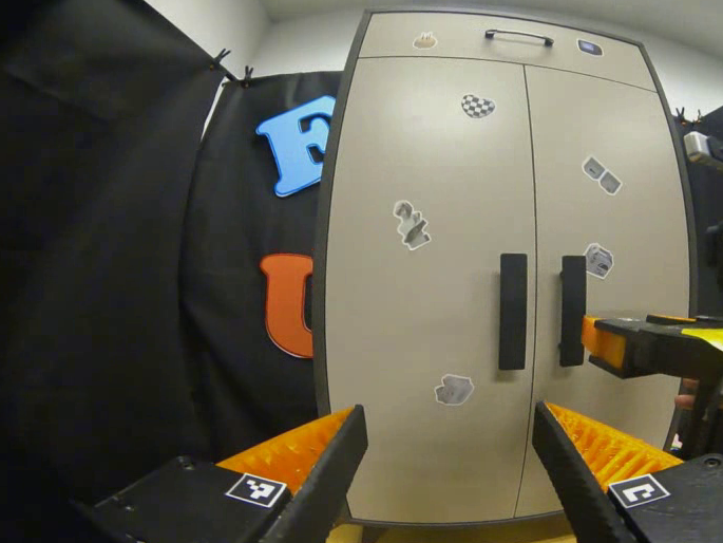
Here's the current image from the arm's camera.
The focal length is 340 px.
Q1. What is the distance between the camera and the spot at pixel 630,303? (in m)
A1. 0.316

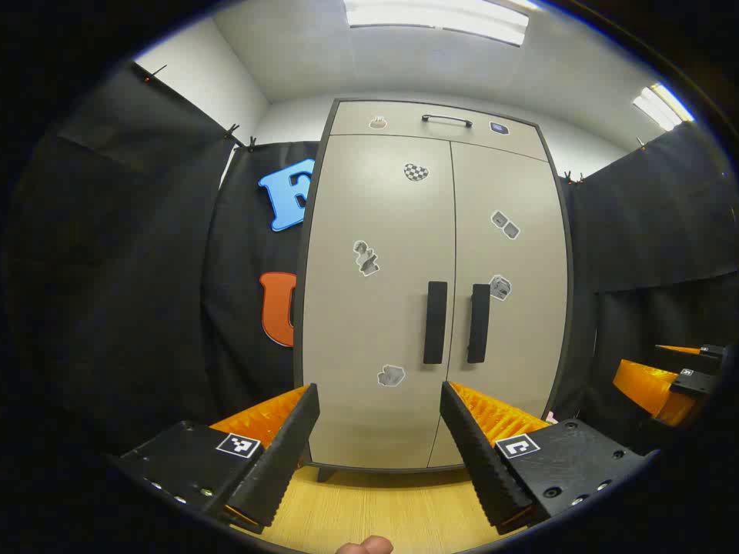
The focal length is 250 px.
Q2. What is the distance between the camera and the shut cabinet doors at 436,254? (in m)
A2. 0.383

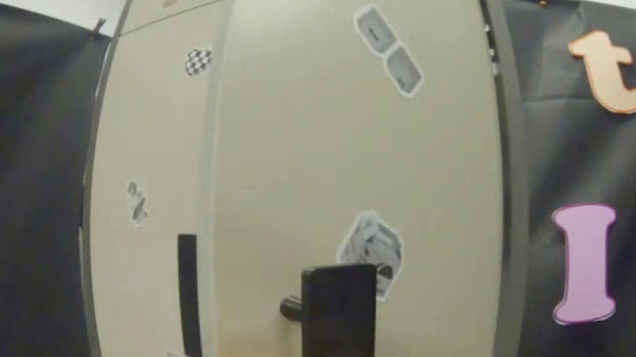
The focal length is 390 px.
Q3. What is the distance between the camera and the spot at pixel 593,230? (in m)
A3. 0.709

